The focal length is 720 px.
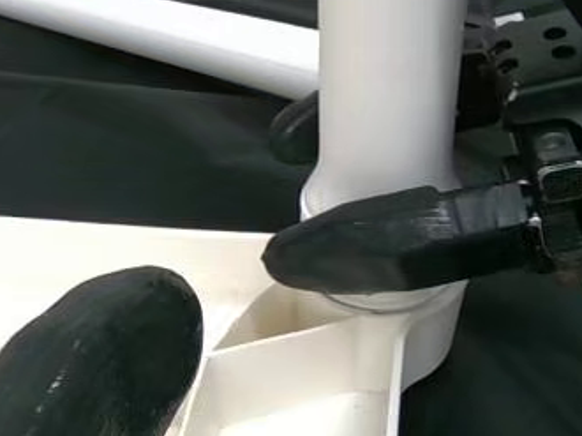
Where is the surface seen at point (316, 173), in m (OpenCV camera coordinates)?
(0.008, -0.013, 0.210)

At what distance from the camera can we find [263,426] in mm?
196

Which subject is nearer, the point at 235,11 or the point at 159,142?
the point at 159,142

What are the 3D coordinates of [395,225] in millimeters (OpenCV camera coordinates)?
(25, 2, 167)

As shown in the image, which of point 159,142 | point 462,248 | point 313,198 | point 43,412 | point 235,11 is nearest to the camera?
point 43,412

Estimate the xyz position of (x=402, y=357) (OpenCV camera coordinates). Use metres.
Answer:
(0.032, 0.039, 0.198)

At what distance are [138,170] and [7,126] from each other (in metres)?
0.072

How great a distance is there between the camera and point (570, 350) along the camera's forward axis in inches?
8.85

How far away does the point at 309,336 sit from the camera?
0.189 m

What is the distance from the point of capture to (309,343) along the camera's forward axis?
0.190 m

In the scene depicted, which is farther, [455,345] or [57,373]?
[455,345]

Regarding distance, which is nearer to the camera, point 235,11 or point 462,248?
point 462,248

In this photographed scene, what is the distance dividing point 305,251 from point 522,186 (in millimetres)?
55

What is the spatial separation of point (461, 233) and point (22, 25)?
326mm

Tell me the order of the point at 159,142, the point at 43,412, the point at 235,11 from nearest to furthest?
the point at 43,412 < the point at 159,142 < the point at 235,11

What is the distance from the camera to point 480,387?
0.709 feet

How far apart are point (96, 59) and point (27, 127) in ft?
0.221

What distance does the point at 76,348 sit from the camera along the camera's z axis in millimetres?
73

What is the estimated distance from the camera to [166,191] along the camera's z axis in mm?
290

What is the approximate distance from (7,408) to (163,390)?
1.06 inches

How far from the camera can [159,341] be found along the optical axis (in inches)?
3.43

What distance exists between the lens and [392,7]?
0.169 m

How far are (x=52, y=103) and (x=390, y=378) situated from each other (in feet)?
0.748
